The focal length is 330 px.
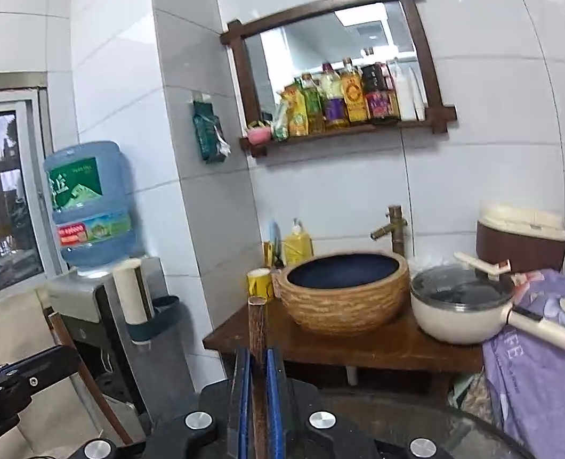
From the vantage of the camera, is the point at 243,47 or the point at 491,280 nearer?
the point at 491,280

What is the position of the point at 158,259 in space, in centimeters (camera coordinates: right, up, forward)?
(-41.0, -9.2, 102.7)

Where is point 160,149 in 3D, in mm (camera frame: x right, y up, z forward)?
(-365, 250, 930)

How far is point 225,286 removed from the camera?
42.54 inches

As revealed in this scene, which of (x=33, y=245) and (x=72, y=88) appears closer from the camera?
(x=33, y=245)

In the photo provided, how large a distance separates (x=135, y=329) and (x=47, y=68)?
1075 millimetres

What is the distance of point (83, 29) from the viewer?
0.971 meters

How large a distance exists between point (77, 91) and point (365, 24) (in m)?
1.113

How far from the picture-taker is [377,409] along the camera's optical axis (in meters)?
0.534

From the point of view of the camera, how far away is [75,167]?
2.623ft

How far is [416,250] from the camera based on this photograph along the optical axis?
1.082 m

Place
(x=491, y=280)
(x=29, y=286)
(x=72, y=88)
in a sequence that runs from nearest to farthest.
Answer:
(x=491, y=280), (x=29, y=286), (x=72, y=88)

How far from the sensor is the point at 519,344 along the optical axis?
1.873ft

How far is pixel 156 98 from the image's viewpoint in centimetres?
89.6

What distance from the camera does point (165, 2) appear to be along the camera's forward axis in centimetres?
87.6

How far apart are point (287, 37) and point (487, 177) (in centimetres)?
86.8

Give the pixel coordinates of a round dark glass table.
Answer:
(470, 449)

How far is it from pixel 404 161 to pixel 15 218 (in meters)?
1.378
